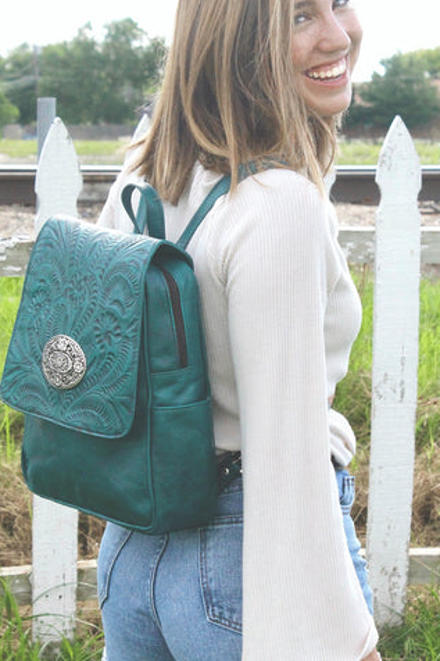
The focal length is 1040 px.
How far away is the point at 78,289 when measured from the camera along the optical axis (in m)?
1.30

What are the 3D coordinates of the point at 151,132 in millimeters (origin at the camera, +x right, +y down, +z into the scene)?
(-99, -287, 1501)

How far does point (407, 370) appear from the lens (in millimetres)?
2944

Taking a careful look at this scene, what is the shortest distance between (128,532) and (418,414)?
8.27 ft

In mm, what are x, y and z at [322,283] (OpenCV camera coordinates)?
(118, -53, 1185)

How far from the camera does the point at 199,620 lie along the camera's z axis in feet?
4.13

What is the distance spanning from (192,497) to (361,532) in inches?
92.0

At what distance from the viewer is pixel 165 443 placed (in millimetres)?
1225

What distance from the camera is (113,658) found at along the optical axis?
1.47 metres

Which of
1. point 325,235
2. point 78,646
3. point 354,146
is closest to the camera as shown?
point 325,235

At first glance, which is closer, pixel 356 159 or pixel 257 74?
pixel 257 74

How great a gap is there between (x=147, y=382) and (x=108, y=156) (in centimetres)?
2224

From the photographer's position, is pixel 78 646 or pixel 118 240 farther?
pixel 78 646

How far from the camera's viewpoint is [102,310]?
4.11 ft

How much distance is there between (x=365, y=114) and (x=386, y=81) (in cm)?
727

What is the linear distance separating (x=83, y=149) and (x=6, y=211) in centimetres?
1847

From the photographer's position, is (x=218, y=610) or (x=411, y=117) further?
(x=411, y=117)

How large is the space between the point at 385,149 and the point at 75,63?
63.9 metres

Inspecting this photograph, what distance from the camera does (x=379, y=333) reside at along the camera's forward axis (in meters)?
2.93

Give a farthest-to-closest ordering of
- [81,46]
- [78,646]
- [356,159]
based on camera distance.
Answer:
[81,46] > [356,159] > [78,646]

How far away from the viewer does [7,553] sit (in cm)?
320

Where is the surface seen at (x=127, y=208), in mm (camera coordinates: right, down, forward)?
(-126, -164, 1398)

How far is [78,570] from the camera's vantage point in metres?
2.95
